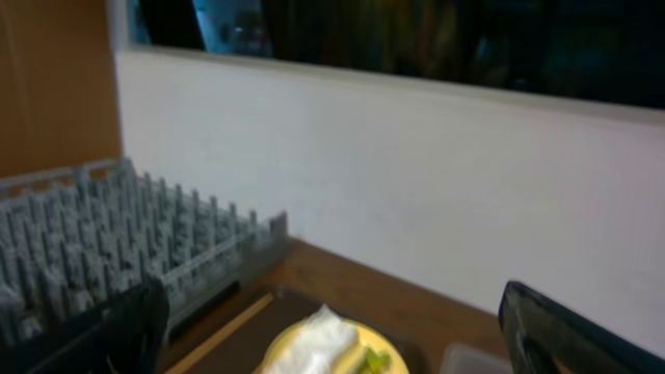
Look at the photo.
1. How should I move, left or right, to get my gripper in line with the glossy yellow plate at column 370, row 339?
right
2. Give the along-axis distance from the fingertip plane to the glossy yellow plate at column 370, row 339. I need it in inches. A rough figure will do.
11
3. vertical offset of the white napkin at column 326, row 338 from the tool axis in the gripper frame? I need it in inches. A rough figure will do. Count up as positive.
-13
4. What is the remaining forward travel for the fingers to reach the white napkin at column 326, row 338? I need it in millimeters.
269
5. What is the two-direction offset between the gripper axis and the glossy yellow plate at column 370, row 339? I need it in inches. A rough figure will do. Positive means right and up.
(2, -13)
